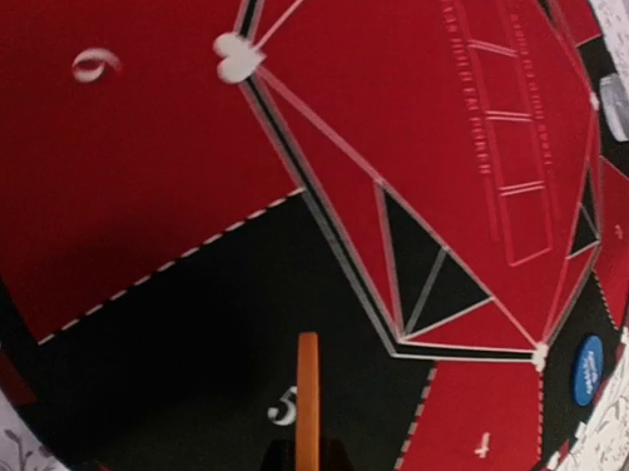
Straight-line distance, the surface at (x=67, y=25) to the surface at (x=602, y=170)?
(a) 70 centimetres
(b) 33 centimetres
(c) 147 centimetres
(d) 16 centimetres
b
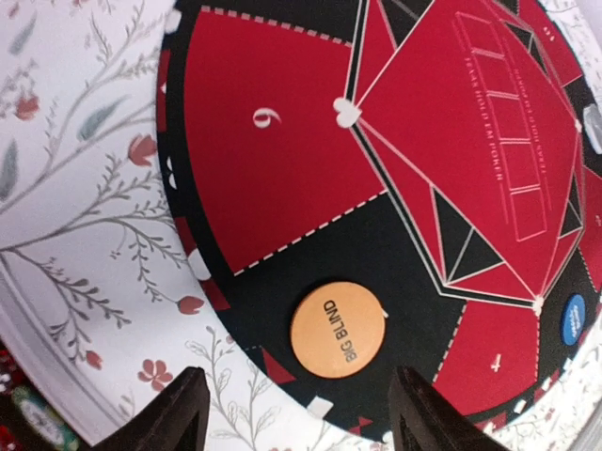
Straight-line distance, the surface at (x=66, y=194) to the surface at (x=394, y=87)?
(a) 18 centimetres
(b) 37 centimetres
a
